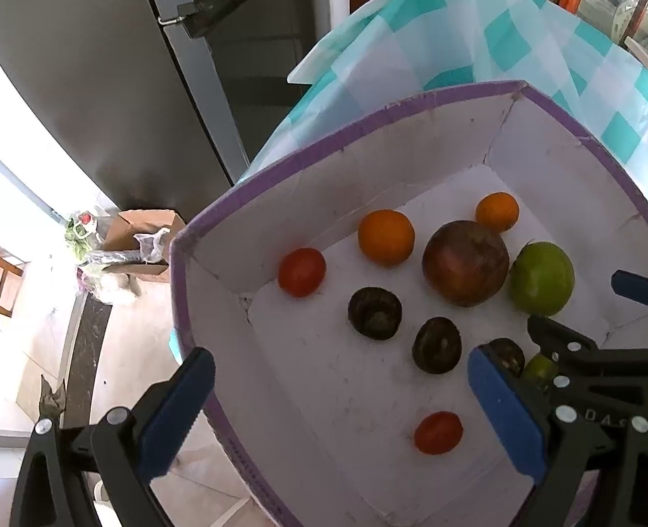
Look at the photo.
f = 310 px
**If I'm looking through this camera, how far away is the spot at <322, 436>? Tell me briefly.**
I'd say 21.0 centimetres.

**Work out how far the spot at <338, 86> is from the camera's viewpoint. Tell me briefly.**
20.3 centimetres from the camera.

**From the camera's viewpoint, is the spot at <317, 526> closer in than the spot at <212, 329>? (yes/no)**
yes

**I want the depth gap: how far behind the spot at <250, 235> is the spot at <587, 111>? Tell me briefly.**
About 7.6 centimetres further away.

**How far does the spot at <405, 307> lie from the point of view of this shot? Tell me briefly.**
The camera is 24.3 centimetres from the spot at <405, 307>.

